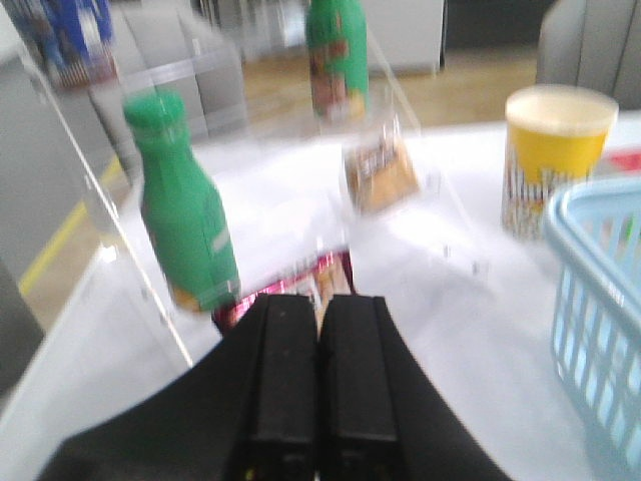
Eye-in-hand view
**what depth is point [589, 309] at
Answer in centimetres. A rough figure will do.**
40 cm.

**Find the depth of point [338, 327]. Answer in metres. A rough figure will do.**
0.10 m.

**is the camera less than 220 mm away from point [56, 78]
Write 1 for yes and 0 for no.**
0

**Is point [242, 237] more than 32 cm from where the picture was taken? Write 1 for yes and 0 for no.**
1

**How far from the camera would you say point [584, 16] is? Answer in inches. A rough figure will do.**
48 in.

